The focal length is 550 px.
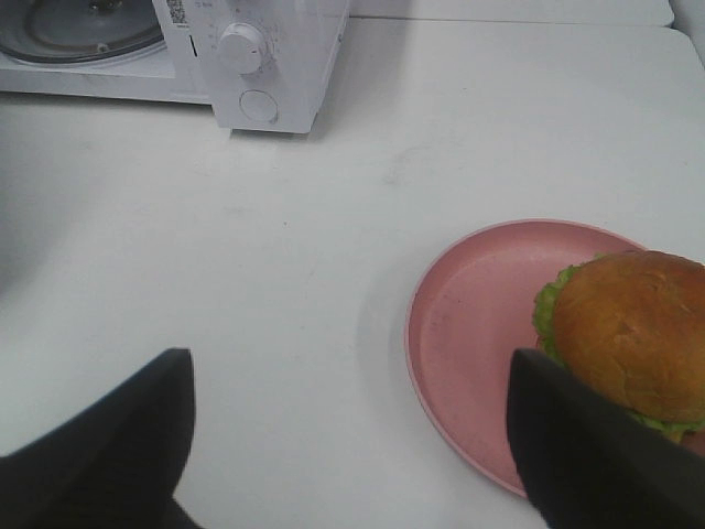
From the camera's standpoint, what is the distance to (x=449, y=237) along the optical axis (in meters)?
0.46

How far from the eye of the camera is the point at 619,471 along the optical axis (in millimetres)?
79

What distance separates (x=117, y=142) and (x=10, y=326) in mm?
214

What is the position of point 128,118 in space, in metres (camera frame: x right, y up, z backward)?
(-0.234, 0.130, -0.578)

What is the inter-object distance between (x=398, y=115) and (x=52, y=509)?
534mm

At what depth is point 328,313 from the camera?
0.41m

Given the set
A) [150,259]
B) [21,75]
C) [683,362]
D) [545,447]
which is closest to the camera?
[545,447]

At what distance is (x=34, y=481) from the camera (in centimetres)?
6.8

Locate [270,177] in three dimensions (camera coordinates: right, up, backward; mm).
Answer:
(-77, 61, -511)

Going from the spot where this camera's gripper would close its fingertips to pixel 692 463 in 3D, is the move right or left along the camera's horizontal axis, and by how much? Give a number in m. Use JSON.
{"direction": "right", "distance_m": 0.047}

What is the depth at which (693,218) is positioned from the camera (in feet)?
1.50

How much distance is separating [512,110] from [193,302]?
14.37 inches

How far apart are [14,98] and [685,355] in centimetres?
66.7

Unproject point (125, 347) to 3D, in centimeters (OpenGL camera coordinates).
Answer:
(-16.5, -7.6, -40.1)

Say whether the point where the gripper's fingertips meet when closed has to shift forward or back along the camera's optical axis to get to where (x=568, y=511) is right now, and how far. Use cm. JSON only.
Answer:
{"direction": "back", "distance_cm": 2.6}

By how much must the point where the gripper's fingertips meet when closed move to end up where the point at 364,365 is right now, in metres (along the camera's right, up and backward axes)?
(0.008, -0.054, -0.263)

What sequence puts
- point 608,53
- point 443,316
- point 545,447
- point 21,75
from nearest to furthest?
point 545,447, point 443,316, point 21,75, point 608,53

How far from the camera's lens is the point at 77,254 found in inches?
18.16

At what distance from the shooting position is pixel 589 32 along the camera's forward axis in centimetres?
65.2

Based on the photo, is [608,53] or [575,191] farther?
[608,53]

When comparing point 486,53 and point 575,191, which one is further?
point 486,53

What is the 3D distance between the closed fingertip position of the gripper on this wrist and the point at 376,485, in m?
0.24

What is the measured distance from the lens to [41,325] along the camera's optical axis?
417 mm

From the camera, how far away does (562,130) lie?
53.9 cm

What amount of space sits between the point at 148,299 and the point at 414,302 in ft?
0.68

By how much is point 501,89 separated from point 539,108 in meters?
0.05

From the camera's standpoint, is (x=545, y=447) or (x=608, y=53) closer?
(x=545, y=447)
